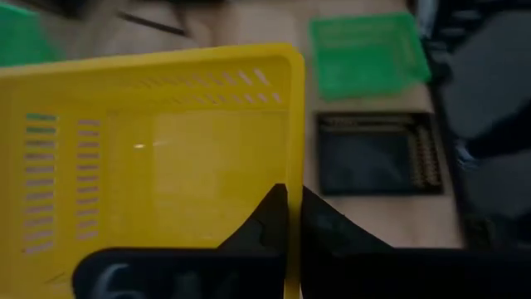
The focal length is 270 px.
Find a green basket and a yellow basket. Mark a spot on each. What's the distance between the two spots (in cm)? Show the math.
Green basket: pixel (369, 61), depth ≈ 43.1 cm
Yellow basket: pixel (153, 138), depth ≈ 17.8 cm
Gap across the image ≈ 27.6 cm
Depth gap = 43.1 − 17.8 = 25.3 cm
Distance = √(gap across the image² + depth gap²) = √(27.6² + 25.3²) = 37.4 cm
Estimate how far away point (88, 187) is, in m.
0.177
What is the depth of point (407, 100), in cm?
41.1
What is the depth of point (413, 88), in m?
0.416
